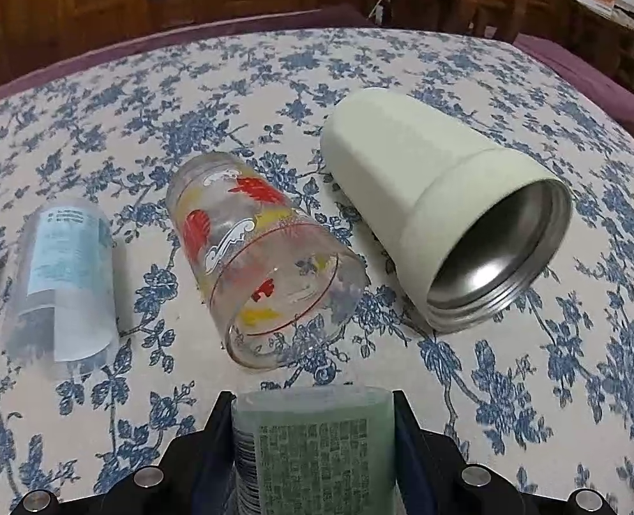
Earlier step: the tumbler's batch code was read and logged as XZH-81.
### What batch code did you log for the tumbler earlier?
The batch code I logged for the tumbler was XZH-81.

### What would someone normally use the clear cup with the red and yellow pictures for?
It is normally used for drinking from.

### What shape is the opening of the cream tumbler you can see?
Round, like a circle.

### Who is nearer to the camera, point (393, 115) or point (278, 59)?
Point (393, 115).

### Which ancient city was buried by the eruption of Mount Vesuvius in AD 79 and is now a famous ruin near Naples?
That city was Pompeii.

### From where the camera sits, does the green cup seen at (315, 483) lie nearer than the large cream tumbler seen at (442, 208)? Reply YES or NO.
YES.

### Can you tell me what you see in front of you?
I see a cream tumbler, a clear cup with red and yellow pictures and a clear container with a pale blue label lying on a blue floral cloth, with a pale green labelled item between my black gripper fingers.

